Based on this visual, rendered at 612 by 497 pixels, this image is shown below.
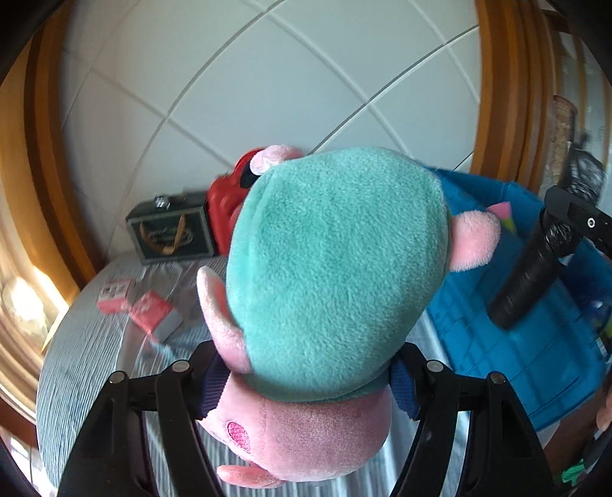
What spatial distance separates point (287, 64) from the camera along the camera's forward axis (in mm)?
480

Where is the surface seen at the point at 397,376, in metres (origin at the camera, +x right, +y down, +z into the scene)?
(0.039, 0.050, 0.084)

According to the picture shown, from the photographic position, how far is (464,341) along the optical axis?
12.49 inches

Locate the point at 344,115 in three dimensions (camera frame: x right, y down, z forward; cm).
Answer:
(11.2, -39.9, 57.1)

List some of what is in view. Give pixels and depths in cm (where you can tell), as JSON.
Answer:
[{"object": "red bag", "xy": [226, 214], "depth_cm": 55.8}, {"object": "dark box", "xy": [172, 232], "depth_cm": 58.9}, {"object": "blue bin", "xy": [536, 344]}, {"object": "red packs", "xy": [149, 309], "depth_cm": 43.0}, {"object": "plush toy", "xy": [332, 267], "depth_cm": 7.1}]

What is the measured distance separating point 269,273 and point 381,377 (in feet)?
0.220

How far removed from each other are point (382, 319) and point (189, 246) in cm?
66.4

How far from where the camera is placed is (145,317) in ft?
1.355

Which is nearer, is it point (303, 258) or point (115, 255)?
point (303, 258)

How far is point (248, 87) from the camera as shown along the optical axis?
51.3 centimetres

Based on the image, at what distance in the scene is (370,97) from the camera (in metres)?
0.533

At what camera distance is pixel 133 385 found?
0.201 ft

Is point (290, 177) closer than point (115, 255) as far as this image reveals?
Yes

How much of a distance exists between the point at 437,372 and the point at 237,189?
21.81 inches

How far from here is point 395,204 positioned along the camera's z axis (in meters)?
0.069

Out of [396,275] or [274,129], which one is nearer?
[396,275]

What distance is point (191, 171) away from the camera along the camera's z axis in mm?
618

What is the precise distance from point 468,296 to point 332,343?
34.6 cm
